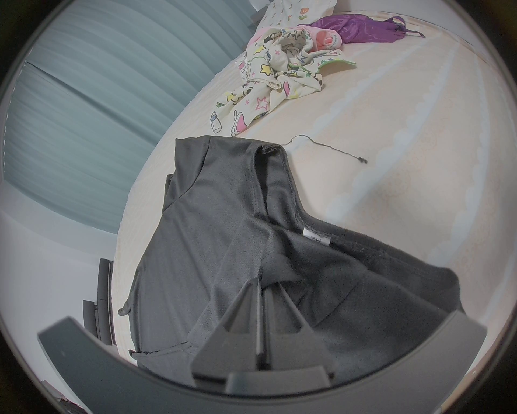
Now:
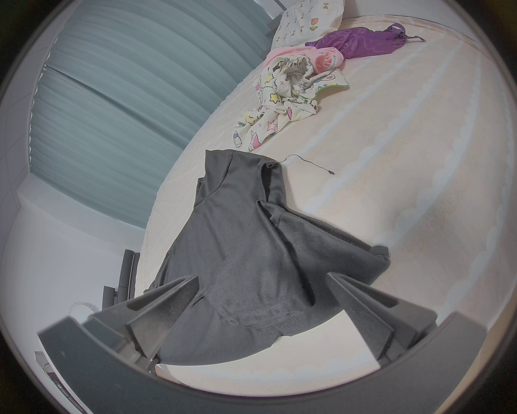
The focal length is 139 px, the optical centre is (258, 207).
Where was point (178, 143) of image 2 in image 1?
[150, 139]
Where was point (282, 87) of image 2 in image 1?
[278, 57]
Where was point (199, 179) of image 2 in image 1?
[169, 176]
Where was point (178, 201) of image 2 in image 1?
[147, 204]
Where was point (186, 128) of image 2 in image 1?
[159, 123]
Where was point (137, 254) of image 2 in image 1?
[112, 263]
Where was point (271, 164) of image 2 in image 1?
[269, 147]
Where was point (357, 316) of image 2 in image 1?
on the gripper
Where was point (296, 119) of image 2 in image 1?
[294, 96]
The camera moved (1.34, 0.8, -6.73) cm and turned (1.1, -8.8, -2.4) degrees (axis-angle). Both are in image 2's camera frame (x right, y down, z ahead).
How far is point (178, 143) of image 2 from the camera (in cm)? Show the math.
In image 1: (150, 139)
Lens distortion: too large to triangulate
Estimated depth ≈ 134.5 cm
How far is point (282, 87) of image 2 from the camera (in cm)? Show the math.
In image 1: (278, 57)
Lens distortion: too large to triangulate
Estimated depth ≈ 20.0 cm
